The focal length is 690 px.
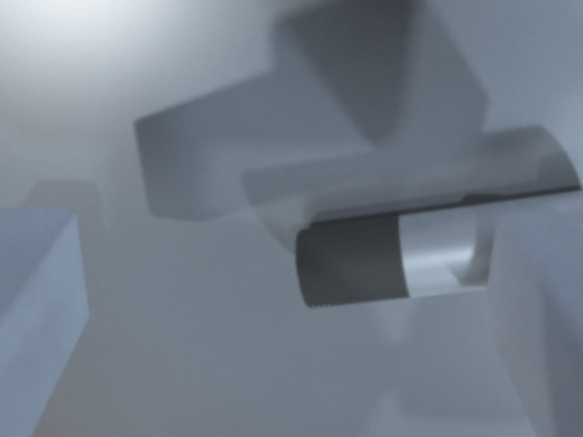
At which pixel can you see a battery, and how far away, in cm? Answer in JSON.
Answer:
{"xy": [421, 250], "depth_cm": 11.1}

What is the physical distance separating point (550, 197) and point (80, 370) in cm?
10.6

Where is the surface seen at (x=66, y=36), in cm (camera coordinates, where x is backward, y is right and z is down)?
(-11.4, -3.7, -3.0)

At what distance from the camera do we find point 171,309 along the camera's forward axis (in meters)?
0.14

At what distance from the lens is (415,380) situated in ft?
0.47

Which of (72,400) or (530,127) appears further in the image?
(72,400)

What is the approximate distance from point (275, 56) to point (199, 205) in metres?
0.03

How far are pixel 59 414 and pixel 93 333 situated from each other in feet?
0.09

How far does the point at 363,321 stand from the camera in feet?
0.45

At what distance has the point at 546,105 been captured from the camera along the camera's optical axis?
0.11 metres

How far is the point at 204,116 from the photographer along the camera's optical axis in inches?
4.66

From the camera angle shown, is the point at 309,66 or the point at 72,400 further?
the point at 72,400

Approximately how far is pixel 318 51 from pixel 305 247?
0.107ft

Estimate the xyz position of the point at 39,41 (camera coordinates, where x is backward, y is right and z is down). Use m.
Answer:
(-0.115, -0.042, -0.030)

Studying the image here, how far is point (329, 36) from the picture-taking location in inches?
4.27

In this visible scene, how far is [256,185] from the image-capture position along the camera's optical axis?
0.407ft

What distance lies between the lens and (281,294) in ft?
0.45
